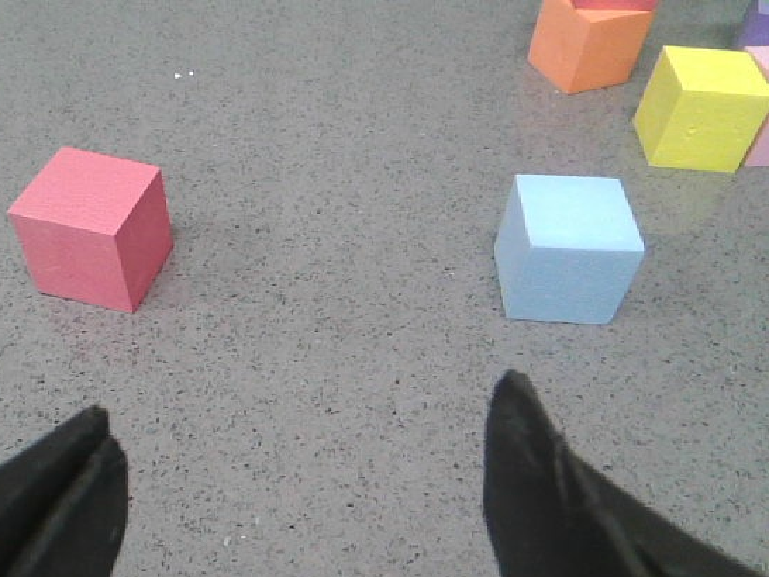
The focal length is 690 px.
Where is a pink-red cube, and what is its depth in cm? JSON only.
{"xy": [89, 218], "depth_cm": 35.7}
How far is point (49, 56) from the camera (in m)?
0.590
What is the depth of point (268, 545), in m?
0.307
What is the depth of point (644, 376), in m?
0.373
